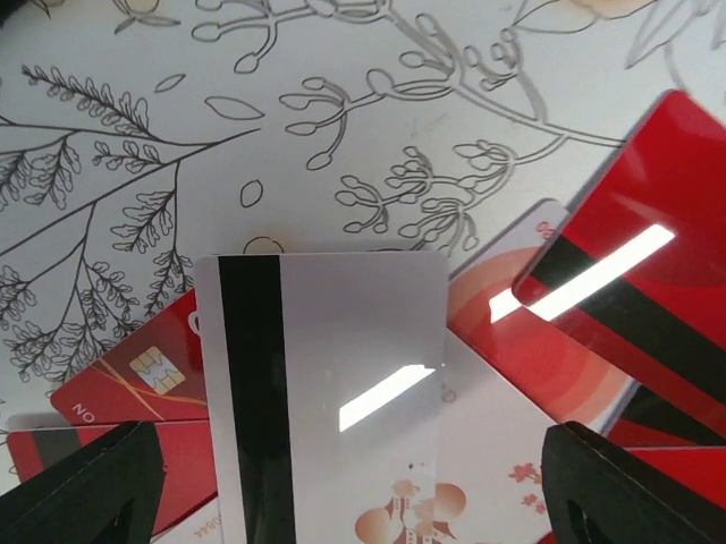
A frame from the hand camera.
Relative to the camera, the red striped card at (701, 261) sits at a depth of 11.3 centimetres.
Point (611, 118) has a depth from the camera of 10.2 centimetres.
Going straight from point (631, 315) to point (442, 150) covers 6.0 centimetres.
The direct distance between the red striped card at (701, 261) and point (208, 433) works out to 12.2 centimetres.
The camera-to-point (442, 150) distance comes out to 10.2 centimetres.
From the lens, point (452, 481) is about 12.7 centimetres away.
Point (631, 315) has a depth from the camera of 11.6 centimetres.
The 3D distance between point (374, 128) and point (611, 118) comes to 4.9 centimetres.
